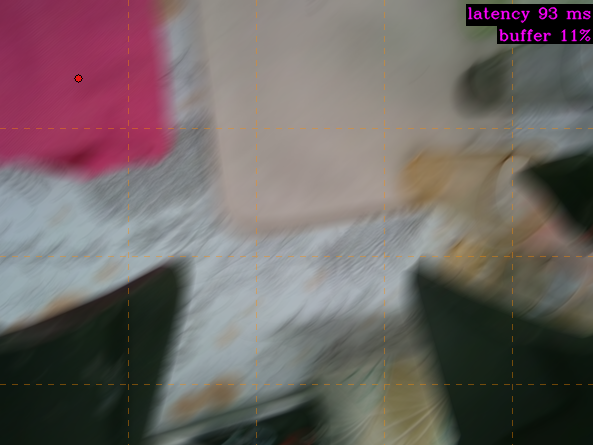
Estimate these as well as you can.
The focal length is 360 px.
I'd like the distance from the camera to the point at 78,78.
27.6 cm, roughly.
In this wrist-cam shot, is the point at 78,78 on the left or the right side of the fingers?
My answer: left.
